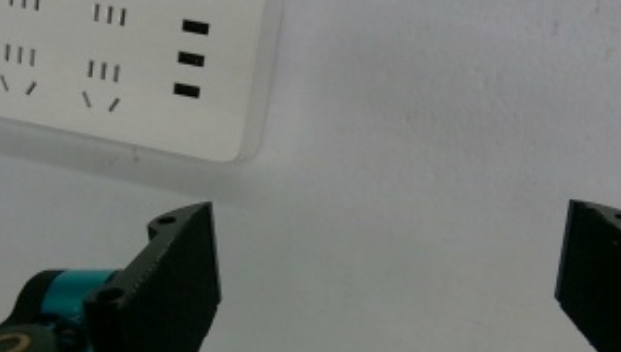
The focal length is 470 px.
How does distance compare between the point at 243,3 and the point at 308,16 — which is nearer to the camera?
the point at 243,3

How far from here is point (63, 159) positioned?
261 mm

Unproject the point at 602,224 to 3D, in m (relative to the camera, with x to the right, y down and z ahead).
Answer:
(0.057, 0.009, 0.087)

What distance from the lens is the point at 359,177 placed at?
23.5 cm

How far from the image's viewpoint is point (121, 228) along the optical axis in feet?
0.85

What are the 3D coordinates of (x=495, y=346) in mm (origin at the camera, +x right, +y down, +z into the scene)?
(95, 88, 231)

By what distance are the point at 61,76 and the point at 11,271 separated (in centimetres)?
12.4

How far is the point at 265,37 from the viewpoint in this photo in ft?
0.70

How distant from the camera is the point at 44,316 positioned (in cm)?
7.7

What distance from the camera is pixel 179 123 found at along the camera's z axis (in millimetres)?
217

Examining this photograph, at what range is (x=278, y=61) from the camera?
0.775ft

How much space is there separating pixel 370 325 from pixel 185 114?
140 mm

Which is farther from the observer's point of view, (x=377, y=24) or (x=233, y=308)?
(x=233, y=308)

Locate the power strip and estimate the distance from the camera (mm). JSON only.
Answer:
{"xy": [67, 46], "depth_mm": 223}

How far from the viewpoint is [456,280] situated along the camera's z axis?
0.758ft

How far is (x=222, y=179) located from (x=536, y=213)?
0.16 meters

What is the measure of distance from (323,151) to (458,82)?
0.241 ft

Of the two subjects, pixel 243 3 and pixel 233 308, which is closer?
pixel 243 3
